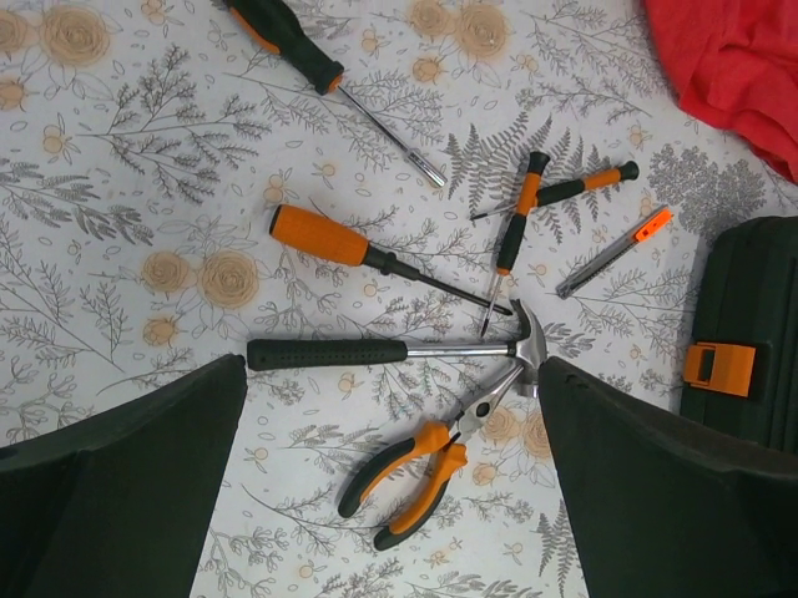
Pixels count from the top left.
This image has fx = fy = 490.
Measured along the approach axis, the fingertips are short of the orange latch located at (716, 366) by 11.5 cm.
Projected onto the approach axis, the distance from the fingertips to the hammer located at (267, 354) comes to 9.6 cm.
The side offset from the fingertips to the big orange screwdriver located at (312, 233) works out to 5.4 cm to the left.
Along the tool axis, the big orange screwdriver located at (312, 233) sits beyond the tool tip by 15.5 cm.
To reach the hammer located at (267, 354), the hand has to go left.
